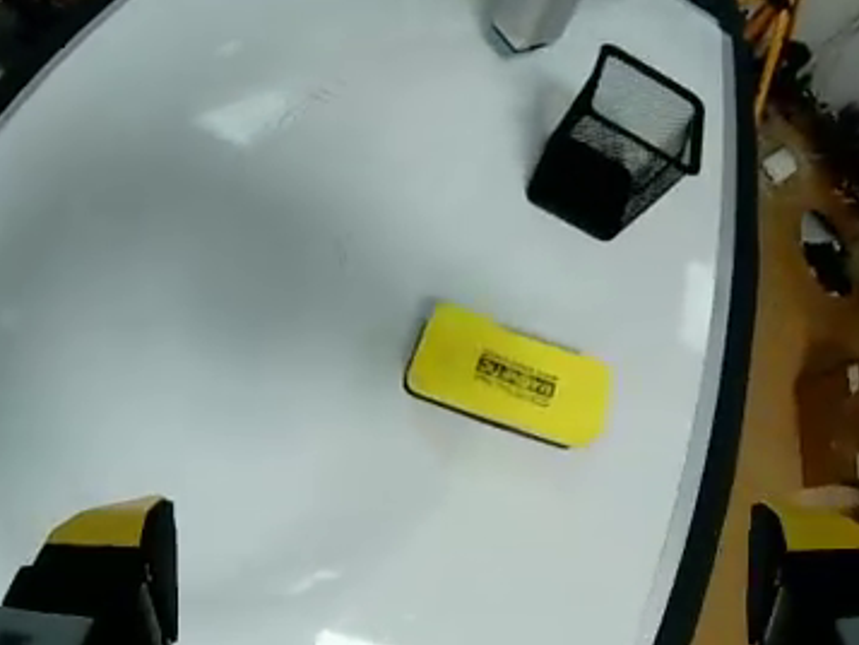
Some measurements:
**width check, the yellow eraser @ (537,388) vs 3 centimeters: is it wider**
Yes

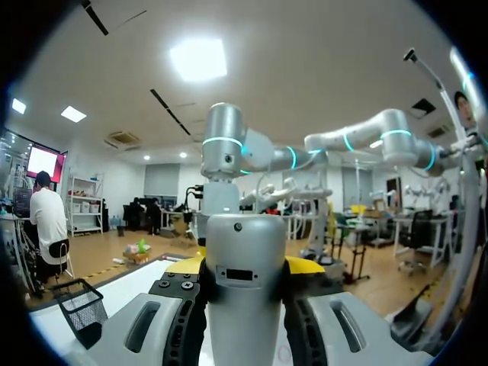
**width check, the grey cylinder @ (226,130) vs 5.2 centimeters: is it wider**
Yes

